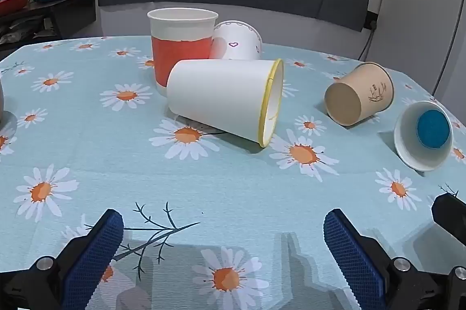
Suppose the heart-print cup located at 237,39 gets towed away from the brown cup located at 365,90. Which side of the heart-print cup located at 237,39 is at the back, right or left?
1) left
2) right
=> 2) right
Scanning the image column by column from right to left, which do you reach first, the brown cup located at 365,90 or the heart-print cup located at 237,39?
1) the heart-print cup
2) the brown cup
=> 2) the brown cup
Sweeping a ruler's edge top-to-bottom across the picture, which object does it meet first, the yellow-rimmed white cup located at 233,96 or the heart-print cup located at 237,39?
1) the yellow-rimmed white cup
2) the heart-print cup
=> 2) the heart-print cup
